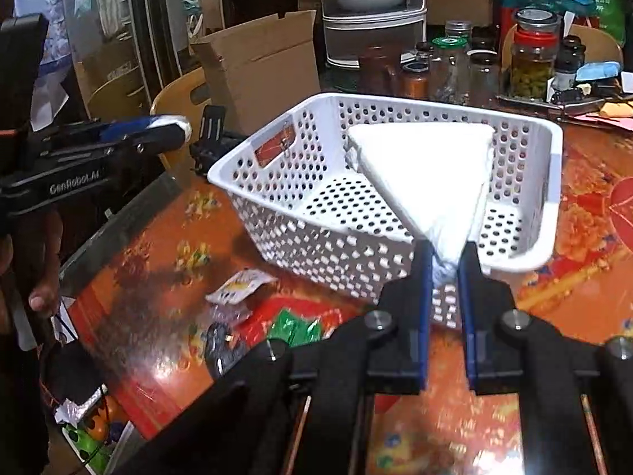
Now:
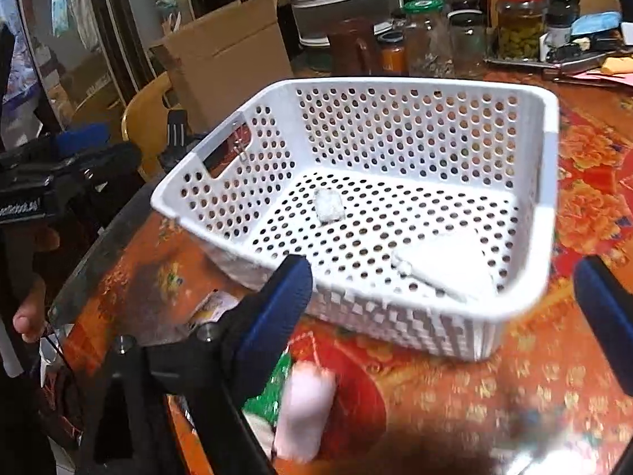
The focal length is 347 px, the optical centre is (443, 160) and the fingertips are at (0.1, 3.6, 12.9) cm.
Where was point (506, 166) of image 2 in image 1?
[514, 184]
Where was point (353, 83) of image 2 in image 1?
[391, 102]
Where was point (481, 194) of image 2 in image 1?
[491, 207]
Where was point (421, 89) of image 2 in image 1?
[451, 114]
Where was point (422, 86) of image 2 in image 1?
[452, 111]
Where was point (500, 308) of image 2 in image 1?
[518, 263]
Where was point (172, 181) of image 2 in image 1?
[228, 163]
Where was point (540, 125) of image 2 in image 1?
[547, 150]
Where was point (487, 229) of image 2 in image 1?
[495, 234]
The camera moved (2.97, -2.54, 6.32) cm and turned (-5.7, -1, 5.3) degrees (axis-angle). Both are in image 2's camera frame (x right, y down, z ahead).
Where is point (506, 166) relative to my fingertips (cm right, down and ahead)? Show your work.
Same point in image 1: (514, 184)
Lens distortion: small
Without the rotation = (514, 184) rotated by (5.7, 1, -5.3) degrees = (521, 143)
Shift in y = 143 - 166 = -23 px
Pixels from centre = 143 - 160 = -17 px
Depth = (focal length * move down - pixels from centre * move ahead) / shift = (347 * (-2.54) - (-17) * 6.32) / (-23) = (-881.38 - (-107.44)) / (-23) = -773.94 / (-23) = 33.6 cm
Right of the camera = (x - centre x) * depth / focal length = (506 - 443) * 33.6 / 347 = 6.1 cm
Down from the camera = (y - centre y) * depth / focal length = (166 - 160) * 33.6 / 347 = 0.6 cm
From the fingertips = (right, down, depth) - fingertips = (6.1, 0.6, 33.6) - (0.1, 3.6, 12.9) = (6.0, -3.0, 20.7) cm
If I closed now, would that point be between the fingertips? no
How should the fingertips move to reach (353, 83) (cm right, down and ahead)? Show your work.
Same point in image 1: (391, 102)
Lens distortion: too large to triangulate
Depth by eye: about 33.5 cm
Right of the camera: about -9.1 cm
Down from the camera: about -7.8 cm
From the fingertips = (right, down, depth) - fingertips = (-9.1, -7.8, 33.5) - (0.1, 3.6, 12.9) = (-9.2, -11.4, 20.6) cm
If I closed now, would that point be between the fingertips? no
